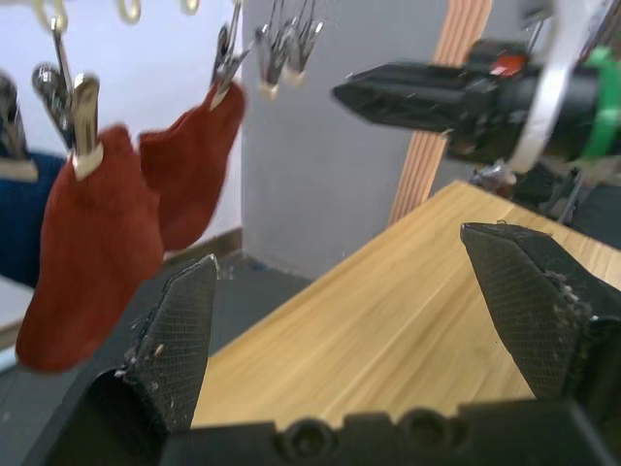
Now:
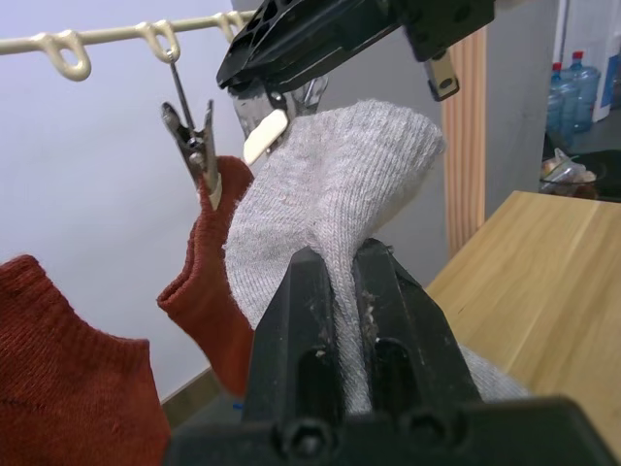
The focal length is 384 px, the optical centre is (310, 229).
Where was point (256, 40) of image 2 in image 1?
moved
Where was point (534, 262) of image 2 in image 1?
[455, 240]
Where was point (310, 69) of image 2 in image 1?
moved
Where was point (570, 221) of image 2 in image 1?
[489, 215]
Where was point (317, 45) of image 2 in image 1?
moved
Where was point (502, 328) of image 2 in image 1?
[420, 283]
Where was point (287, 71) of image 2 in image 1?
moved
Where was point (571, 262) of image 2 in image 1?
hidden
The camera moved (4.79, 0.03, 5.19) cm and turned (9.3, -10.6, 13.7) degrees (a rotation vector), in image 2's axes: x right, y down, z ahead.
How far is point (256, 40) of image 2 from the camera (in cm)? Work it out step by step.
Same point in image 1: it moved, so can't triangulate
Estimated depth ~ 15.0 cm
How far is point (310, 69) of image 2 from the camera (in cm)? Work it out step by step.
Same point in image 1: it moved, so can't triangulate
Estimated depth ~ 14.9 cm
